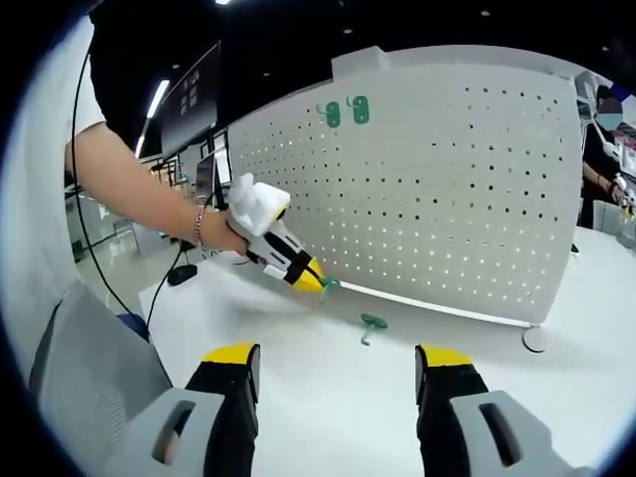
Question: farther from camera: the spot at pixel <248, 280> or the spot at pixel <406, 189>?
Answer: The spot at pixel <248, 280>

Question: farther from camera: the spot at pixel <383, 249> or the spot at pixel <462, 164>?
Answer: The spot at pixel <383, 249>

Question: farther from camera: the spot at pixel <403, 193> or the spot at pixel <454, 105>?
Answer: The spot at pixel <403, 193>

Question: Give me the range from the camera to the spot at pixel <297, 300>.
Answer: 403 millimeters

Question: distance the spot at pixel <403, 193> and the spot at pixel <383, 249>
Answer: 99 millimeters

